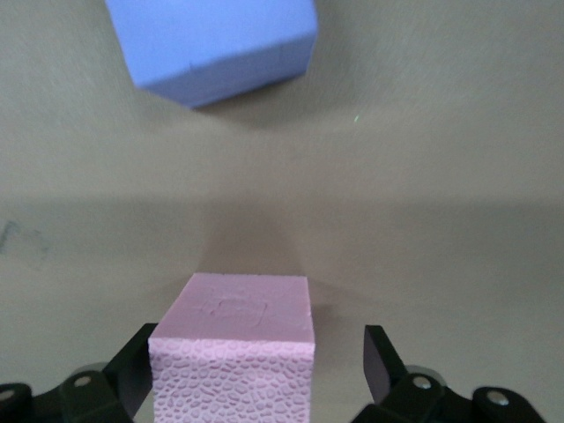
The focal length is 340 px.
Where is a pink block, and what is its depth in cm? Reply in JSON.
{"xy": [232, 347], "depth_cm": 11.9}
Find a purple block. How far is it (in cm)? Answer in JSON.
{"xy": [195, 52], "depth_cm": 10.1}
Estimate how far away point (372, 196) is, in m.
0.169
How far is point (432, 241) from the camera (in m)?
0.173
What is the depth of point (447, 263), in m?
0.176
